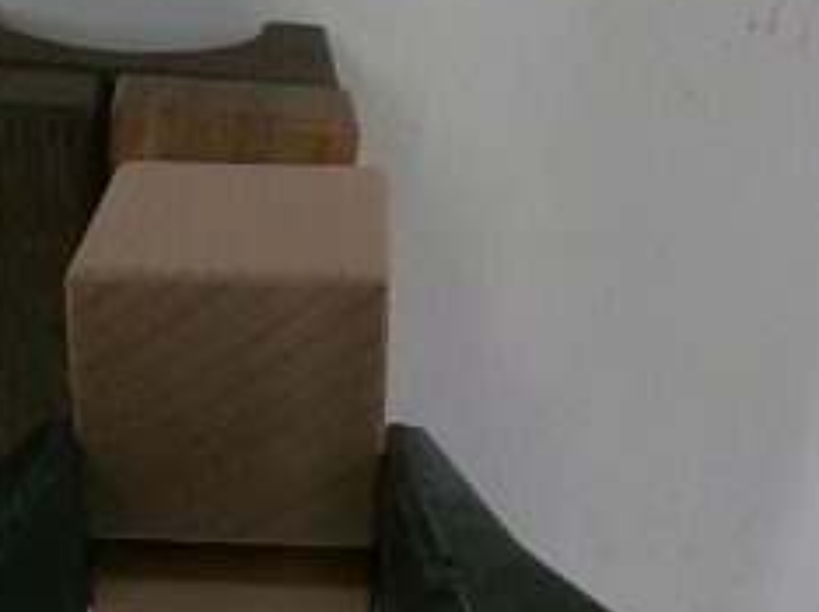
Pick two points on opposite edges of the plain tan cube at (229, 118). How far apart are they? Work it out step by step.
Real span ≈ 2.9 cm
Edges: (113, 118), (358, 118)
Span in pixels = 358 - 113 = 245 px
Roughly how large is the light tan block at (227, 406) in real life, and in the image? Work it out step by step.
Real span ≈ 3.8 cm
Edges: (227, 166), (227, 540)
Span in pixels = 540 - 166 = 374 px
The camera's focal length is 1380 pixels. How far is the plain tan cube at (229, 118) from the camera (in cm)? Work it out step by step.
Distance = focal length × real span / span in pixels = 1380 × 2.9 / 245 = 16.3 cm
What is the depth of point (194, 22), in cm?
20.2
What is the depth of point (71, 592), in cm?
13.2
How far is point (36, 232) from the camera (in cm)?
16.9
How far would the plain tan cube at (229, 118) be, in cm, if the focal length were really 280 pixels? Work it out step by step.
Distance = focal length × real span / span in pixels = 280 × 2.9 / 245 = 3.3 cm
